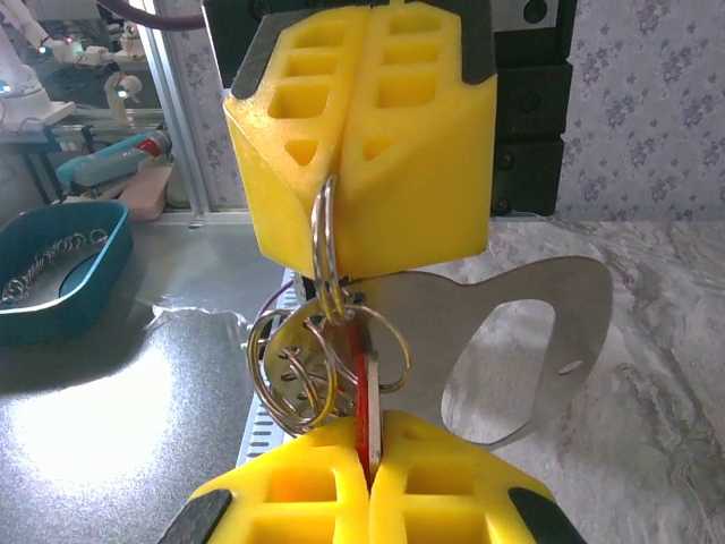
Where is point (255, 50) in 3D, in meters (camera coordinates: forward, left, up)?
(0.094, 0.023, 0.047)

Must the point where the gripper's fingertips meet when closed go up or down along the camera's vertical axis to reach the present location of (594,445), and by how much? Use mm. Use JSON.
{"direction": "down", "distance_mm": 127}

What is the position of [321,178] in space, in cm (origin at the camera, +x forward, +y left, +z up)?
(6.7, 0.6, 1.4)

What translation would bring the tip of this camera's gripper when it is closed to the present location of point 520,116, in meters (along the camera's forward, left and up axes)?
(0.034, -0.044, 0.081)

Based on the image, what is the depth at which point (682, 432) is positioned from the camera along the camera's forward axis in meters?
0.418

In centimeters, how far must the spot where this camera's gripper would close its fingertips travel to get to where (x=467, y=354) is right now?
42.8

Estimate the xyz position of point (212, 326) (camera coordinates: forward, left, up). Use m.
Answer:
(0.542, 0.186, -0.067)

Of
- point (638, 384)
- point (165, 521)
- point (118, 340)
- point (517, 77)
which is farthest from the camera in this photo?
point (118, 340)

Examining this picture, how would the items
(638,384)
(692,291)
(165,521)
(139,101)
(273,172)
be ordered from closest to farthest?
(273,172)
(165,521)
(638,384)
(692,291)
(139,101)

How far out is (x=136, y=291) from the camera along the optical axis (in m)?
0.595

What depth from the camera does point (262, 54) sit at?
3.61 inches

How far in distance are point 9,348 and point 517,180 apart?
61.6cm

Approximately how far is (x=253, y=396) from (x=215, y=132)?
1.436ft

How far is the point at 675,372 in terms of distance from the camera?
475 mm

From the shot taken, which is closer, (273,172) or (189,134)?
(273,172)

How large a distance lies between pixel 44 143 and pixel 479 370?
1132 mm

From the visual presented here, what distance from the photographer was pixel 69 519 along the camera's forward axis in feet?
1.207

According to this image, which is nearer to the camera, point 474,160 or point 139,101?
point 474,160

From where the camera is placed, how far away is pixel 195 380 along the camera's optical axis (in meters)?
0.480

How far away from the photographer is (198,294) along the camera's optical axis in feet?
1.934

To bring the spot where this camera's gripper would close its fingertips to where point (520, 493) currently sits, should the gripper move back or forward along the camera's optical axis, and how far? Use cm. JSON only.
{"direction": "back", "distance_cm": 3.2}

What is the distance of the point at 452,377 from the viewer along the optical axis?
0.476 m

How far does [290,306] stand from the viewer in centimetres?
56.6

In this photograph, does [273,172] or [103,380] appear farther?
[103,380]

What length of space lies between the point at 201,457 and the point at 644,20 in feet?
2.485
